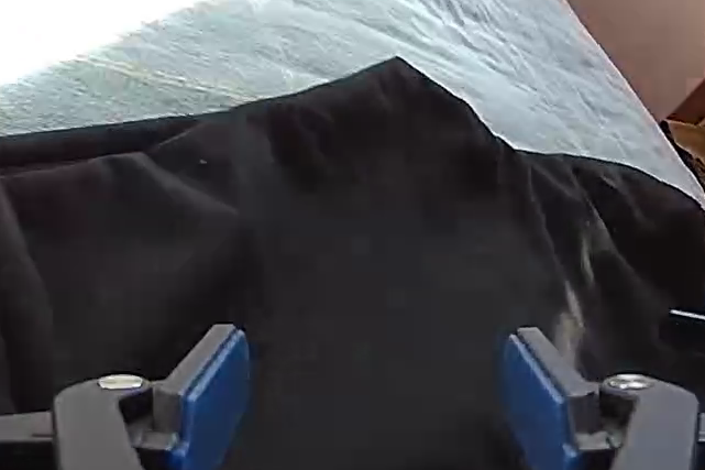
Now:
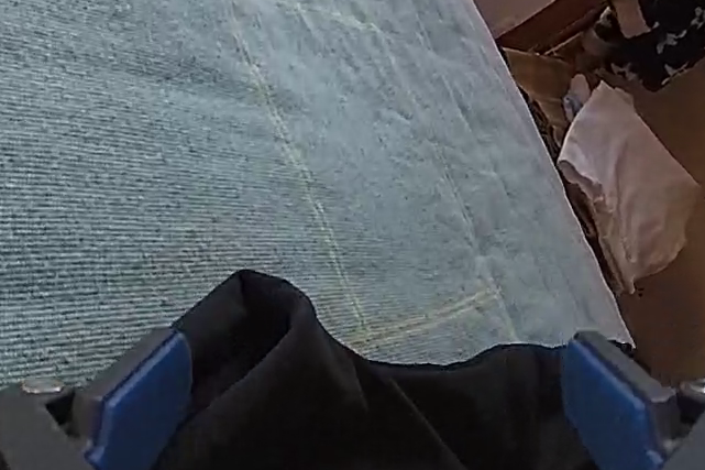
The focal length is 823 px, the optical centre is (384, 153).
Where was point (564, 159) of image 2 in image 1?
out of view
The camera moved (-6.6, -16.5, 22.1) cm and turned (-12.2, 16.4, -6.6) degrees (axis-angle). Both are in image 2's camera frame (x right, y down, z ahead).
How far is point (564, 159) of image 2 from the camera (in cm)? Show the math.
In image 1: out of view, so can't triangulate
Depth ~ 109.4 cm
